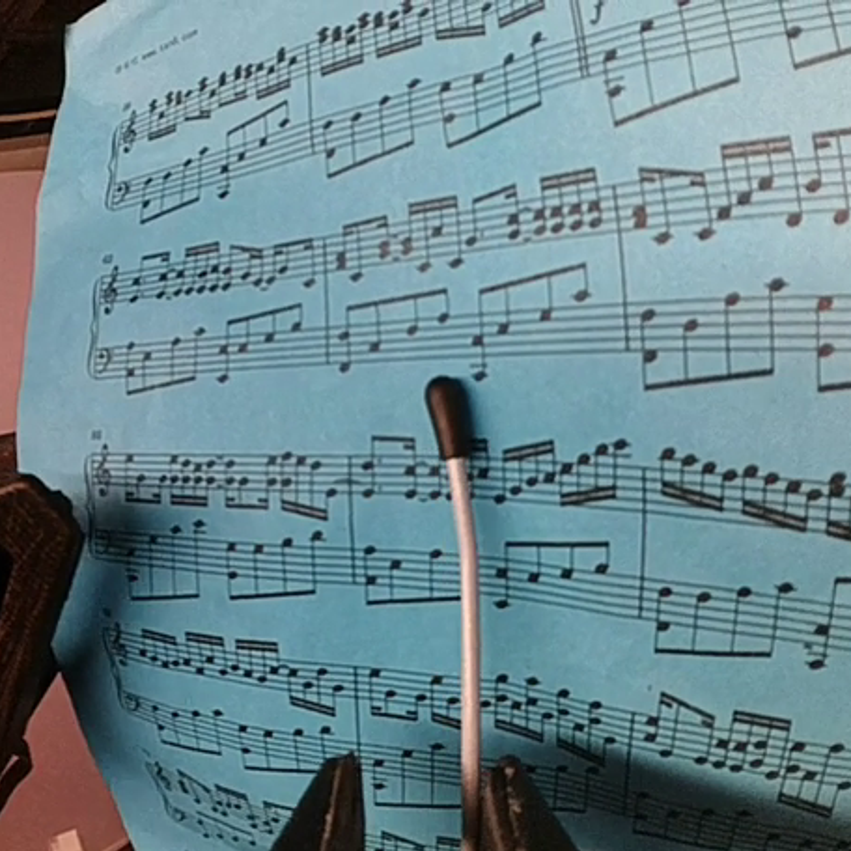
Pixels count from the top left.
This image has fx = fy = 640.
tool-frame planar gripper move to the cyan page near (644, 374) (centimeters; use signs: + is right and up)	[2.9, 6.4]
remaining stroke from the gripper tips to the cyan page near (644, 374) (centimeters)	1.3
